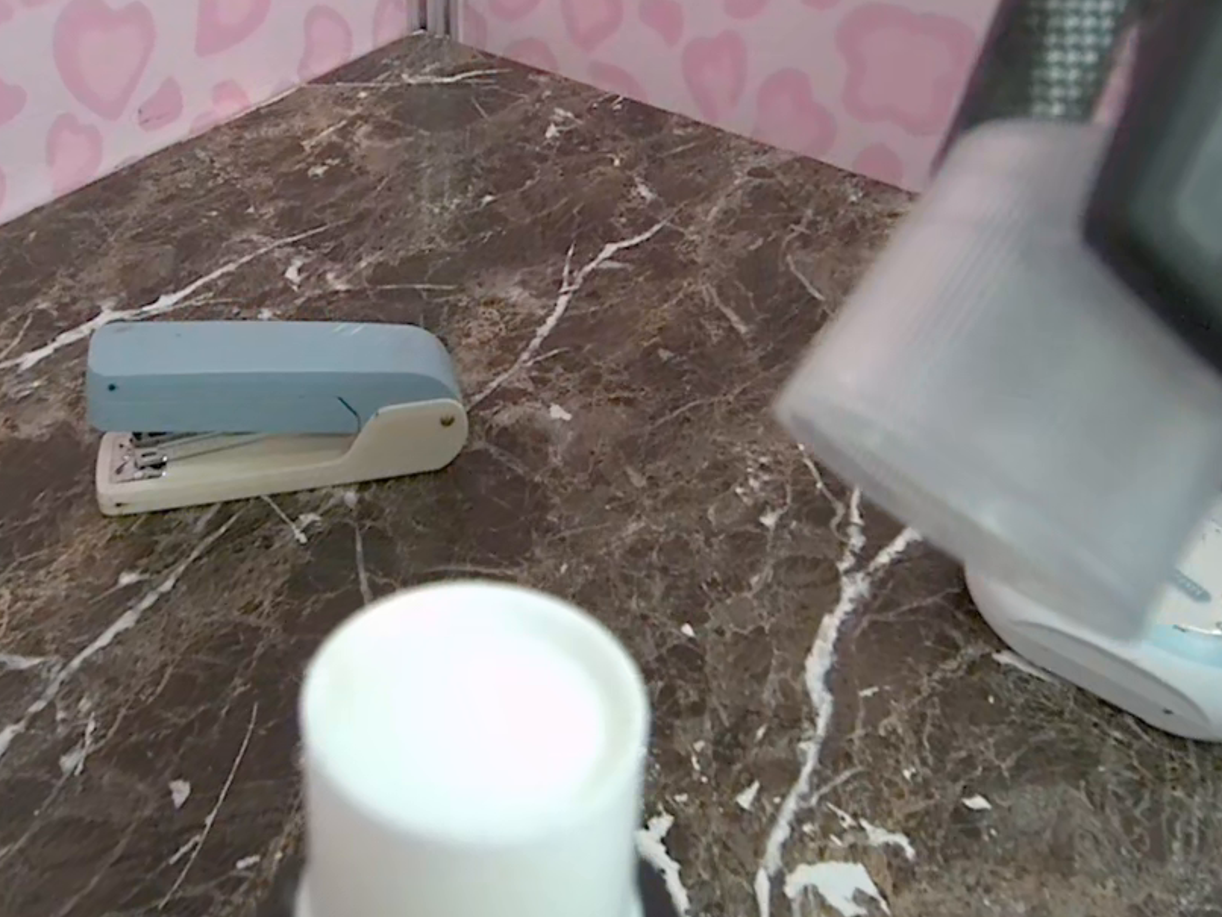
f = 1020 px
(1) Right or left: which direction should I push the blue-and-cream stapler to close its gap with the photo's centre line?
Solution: Right
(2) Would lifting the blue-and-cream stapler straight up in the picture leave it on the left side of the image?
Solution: Yes
